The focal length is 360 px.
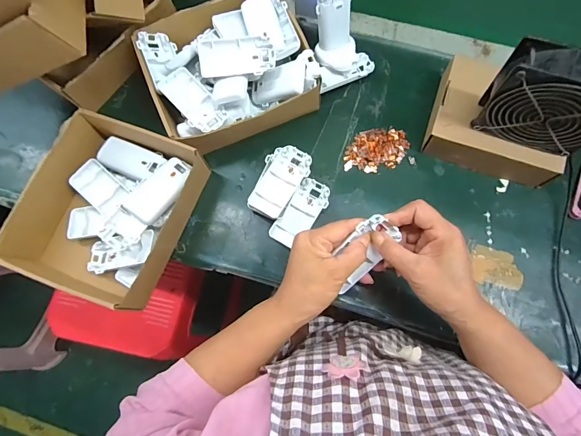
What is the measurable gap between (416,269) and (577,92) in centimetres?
23.0

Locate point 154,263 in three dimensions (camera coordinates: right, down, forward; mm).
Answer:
(-164, 55, 439)

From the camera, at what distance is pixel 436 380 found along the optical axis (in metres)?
0.313

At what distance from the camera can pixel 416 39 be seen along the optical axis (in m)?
0.540

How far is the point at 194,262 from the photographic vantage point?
1.571ft

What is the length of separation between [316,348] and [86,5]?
0.483 metres

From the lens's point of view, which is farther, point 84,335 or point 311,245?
point 84,335

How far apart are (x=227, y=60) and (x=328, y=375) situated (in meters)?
0.385

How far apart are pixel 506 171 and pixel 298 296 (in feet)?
1.118

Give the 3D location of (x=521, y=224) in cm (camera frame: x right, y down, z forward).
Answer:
(30.0, 0.8, 45.6)

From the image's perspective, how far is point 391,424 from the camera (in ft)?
0.865

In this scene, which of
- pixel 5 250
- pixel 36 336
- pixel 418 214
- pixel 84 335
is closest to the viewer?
pixel 418 214

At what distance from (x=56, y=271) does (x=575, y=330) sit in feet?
2.162

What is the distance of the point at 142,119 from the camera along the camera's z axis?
1.855ft

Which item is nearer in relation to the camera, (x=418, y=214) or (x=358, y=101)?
(x=418, y=214)

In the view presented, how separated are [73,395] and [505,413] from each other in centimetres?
131.3

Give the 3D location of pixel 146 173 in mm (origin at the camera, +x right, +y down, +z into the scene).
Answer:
(-191, -59, 482)

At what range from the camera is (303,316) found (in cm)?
35.3

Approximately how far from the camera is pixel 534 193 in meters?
0.470

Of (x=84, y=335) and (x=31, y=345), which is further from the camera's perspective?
(x=31, y=345)

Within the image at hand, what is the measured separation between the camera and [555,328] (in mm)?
424

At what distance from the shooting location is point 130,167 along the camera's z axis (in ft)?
1.605

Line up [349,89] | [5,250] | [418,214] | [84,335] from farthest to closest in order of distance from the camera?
[84,335], [349,89], [5,250], [418,214]
